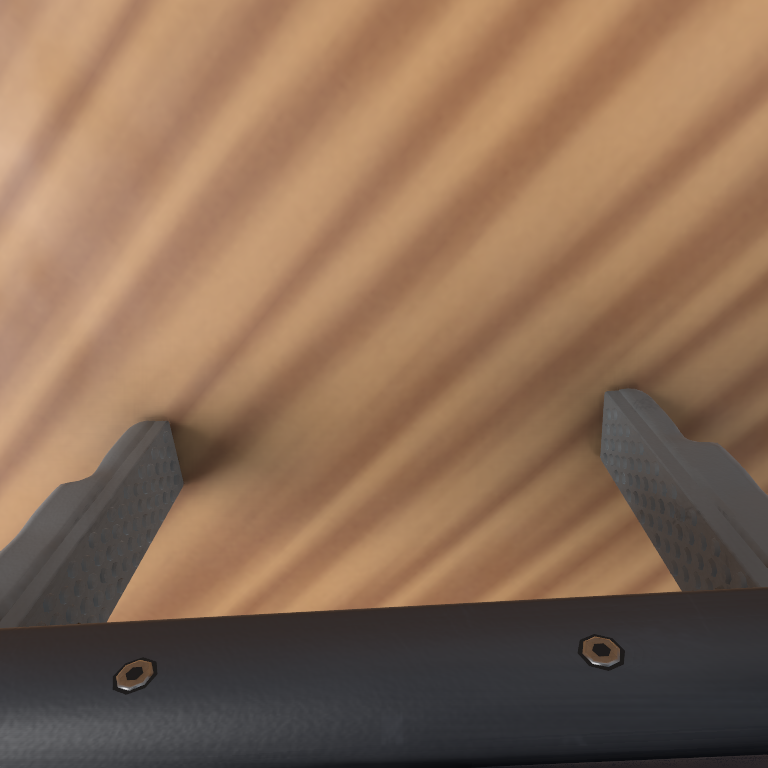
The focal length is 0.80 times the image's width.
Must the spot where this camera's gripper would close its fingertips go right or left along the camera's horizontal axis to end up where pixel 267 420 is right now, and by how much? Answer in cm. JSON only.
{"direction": "left", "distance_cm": 3.1}

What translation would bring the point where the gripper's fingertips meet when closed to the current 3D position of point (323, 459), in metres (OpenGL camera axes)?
(-0.017, -0.006, -0.003)

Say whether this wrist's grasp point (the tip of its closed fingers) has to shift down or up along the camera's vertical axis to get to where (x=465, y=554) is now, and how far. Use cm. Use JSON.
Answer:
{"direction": "down", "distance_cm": 3.4}

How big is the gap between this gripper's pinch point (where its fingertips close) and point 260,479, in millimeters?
36

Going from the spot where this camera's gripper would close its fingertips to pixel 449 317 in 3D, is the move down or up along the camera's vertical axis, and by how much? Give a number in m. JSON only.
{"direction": "up", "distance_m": 0.030}

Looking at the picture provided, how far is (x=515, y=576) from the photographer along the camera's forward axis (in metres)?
0.181

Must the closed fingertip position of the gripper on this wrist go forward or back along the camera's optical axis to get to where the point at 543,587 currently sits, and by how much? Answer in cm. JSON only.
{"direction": "forward", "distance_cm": 1.9}

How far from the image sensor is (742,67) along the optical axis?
128mm

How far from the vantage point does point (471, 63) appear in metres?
0.128

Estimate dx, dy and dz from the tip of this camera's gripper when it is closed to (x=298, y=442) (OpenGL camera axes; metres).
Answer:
(-0.023, -0.001, -0.001)

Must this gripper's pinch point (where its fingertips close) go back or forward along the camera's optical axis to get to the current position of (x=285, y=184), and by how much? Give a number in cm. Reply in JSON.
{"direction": "back", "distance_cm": 2.5}

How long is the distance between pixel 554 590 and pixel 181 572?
0.357 feet

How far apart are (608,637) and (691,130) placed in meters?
0.112

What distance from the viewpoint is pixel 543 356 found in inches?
6.05

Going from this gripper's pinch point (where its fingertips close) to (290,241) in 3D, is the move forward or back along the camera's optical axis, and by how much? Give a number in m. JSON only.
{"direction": "back", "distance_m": 0.020}

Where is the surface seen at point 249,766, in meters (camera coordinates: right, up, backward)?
(-0.013, -0.036, -0.058)

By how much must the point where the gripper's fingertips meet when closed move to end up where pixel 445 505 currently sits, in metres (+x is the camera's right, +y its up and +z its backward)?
(0.016, -0.019, -0.008)

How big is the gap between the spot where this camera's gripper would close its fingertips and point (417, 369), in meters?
0.021

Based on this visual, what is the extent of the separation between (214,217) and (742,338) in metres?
0.128

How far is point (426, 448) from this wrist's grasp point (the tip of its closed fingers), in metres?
0.011
